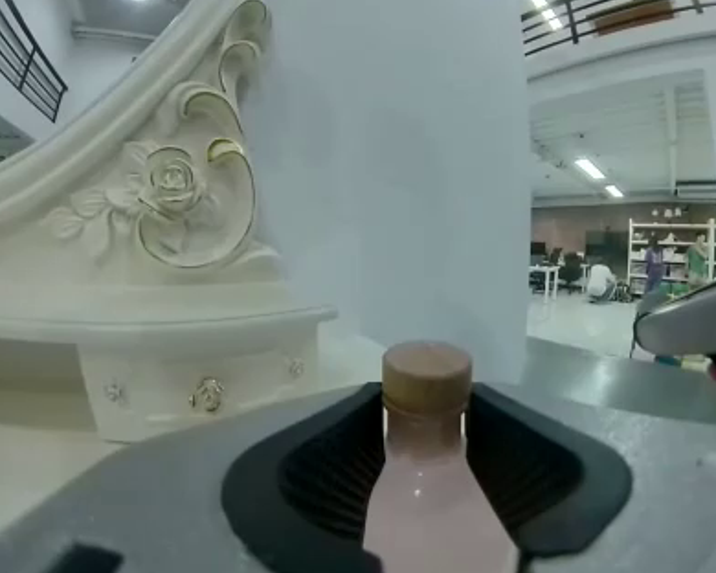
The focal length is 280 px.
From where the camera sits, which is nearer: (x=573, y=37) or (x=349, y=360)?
(x=349, y=360)

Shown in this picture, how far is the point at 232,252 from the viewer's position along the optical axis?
291mm

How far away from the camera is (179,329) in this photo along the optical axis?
166 millimetres

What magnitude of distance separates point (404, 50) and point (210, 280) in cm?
46.8

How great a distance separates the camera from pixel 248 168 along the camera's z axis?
0.280 meters

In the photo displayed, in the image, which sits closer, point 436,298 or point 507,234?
point 436,298

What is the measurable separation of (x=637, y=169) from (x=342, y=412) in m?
5.662

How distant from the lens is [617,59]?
4.050ft

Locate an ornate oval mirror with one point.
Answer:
(57, 24)

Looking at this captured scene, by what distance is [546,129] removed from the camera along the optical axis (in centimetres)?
282.3

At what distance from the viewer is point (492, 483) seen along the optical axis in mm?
77

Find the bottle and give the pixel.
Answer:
(426, 511)

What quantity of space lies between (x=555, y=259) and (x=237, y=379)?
17.605 ft

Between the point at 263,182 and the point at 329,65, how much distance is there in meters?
0.198

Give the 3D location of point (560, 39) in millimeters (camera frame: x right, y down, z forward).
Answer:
(2036, -2653, 1723)

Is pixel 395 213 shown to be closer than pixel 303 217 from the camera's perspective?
No

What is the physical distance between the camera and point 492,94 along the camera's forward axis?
51.3cm

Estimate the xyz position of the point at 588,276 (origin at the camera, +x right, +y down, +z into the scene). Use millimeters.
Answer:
(4279, -83, 4056)

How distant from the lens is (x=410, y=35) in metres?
0.374
